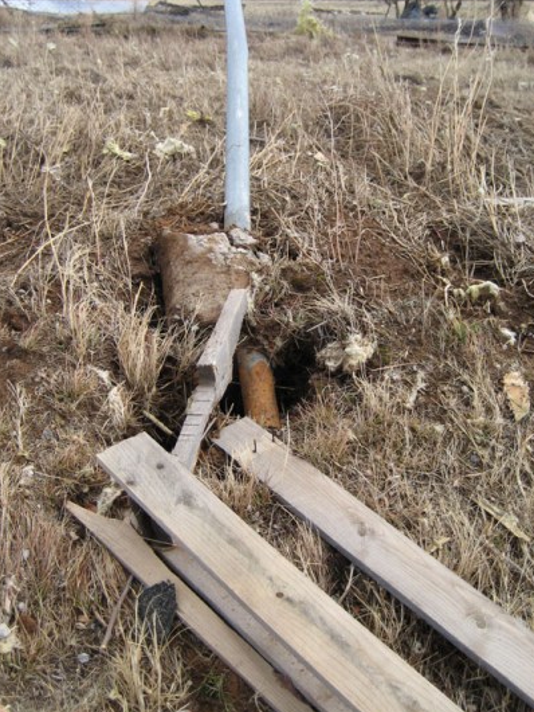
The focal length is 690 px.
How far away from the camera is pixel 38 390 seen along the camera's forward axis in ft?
8.55

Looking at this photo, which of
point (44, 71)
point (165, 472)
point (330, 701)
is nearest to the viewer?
point (330, 701)

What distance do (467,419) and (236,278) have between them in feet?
3.73

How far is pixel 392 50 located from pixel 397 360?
7.33 meters

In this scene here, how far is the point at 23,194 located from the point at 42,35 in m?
6.32

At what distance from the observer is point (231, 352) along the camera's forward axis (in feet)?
8.91

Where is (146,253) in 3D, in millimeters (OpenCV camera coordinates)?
(-577, -494, 3297)

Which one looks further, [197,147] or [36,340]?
[197,147]

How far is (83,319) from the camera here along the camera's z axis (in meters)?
2.78

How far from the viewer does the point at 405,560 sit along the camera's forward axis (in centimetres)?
199

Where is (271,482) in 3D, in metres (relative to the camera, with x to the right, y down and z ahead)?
(0.02, 0.42, 2.28)

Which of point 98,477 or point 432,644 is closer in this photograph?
point 432,644

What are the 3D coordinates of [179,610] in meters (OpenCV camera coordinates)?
(-0.24, 0.70, 1.90)

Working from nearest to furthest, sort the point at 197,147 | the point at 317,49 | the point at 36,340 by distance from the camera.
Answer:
1. the point at 36,340
2. the point at 197,147
3. the point at 317,49

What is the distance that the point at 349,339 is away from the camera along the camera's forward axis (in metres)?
2.82

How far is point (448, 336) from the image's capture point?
2.89m

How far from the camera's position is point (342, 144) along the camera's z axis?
4231mm

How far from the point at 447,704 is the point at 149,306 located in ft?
6.45

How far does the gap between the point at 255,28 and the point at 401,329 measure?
997 centimetres

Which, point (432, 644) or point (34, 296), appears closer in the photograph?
point (432, 644)

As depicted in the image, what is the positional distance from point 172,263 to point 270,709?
75.7 inches

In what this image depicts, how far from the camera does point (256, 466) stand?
2337 mm

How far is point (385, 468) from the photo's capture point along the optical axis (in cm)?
239
